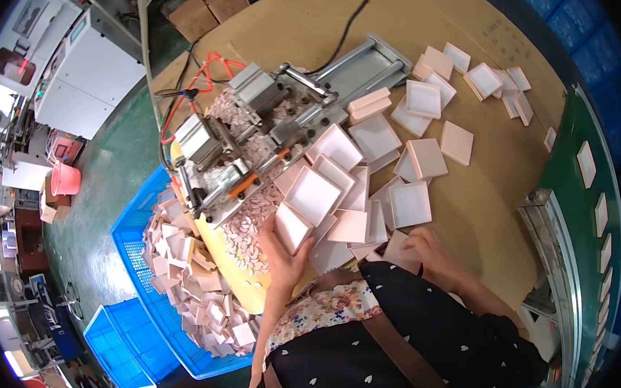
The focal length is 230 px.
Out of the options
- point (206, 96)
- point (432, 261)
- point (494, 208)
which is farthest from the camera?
point (206, 96)

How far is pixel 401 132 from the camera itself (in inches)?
17.45

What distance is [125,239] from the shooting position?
79.2 cm

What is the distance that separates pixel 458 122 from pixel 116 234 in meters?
1.344

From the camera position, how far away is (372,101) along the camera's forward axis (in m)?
0.371

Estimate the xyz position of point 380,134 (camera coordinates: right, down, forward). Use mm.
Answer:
(140, -117, 419)

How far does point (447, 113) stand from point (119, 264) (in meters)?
2.309

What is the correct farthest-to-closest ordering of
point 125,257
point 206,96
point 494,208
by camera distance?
point 125,257, point 206,96, point 494,208

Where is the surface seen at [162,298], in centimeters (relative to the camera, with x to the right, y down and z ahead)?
(-68.3, 49.4, 79.2)

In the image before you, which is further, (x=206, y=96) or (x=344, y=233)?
(x=206, y=96)

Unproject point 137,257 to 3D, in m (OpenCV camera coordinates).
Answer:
(-0.820, 0.308, 0.800)

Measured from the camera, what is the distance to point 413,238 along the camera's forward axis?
1.202ft

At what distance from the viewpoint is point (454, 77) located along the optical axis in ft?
1.394

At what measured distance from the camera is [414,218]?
0.399 metres

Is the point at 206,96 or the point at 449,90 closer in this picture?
the point at 449,90

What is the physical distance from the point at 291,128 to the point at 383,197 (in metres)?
0.222

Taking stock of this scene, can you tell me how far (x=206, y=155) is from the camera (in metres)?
0.402

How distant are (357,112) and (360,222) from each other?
0.656ft

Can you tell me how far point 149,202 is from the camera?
805mm

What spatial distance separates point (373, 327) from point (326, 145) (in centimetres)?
30.9

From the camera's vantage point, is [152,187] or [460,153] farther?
[152,187]

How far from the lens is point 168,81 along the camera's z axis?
21.88 inches

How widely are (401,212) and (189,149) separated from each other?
1.381ft
